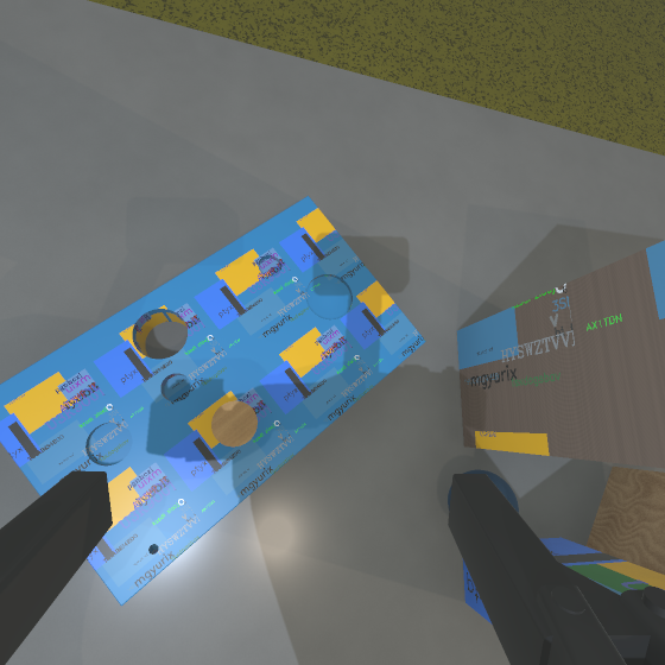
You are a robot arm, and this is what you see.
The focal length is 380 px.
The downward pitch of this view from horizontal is 72°.
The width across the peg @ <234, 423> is 22 mm.
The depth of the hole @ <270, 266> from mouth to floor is 4 mm.
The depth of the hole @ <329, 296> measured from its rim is 3 mm.
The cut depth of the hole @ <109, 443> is 4 mm.
